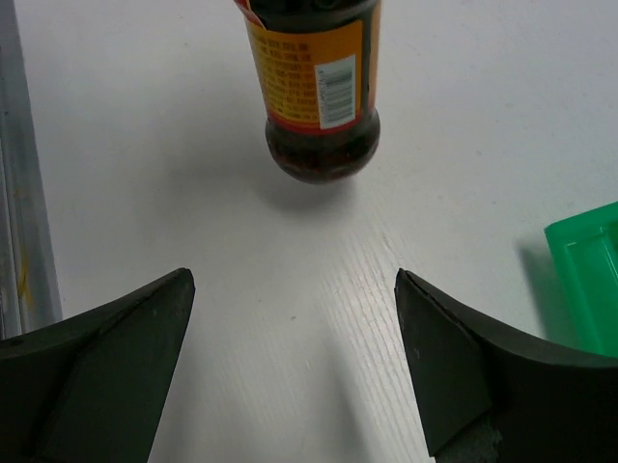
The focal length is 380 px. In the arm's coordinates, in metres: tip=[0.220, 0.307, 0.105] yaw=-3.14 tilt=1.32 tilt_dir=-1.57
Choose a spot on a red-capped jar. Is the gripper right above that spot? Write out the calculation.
Red-capped jar: at (314, 47)
Going straight down, the gripper lands at: (298, 325)
Gap right in the image ≈ 0.007 m
Gap up in the image ≈ 0.080 m
Image right, in the arm's axes = (cos(yaw), sin(yaw)) = (cos(-3.14), sin(-3.14)) = (-1.000, -0.002)
Image up, in the arm's axes = (-sin(yaw), cos(yaw)) = (0.002, -1.000)
Move = gap right · image right + gap up · image up = 0.007 · (-1.000, -0.002) + 0.080 · (0.002, -1.000) = (-0.007, -0.080) m
New position = tip + move = (0.220, 0.307) + (-0.007, -0.080) = (0.213, 0.227) m
Distance to move = √((-0.007)² + (-0.080)²) = 0.080 m
Lined up (within 0.02 m)? 0.080 ≥ 0.02, so no
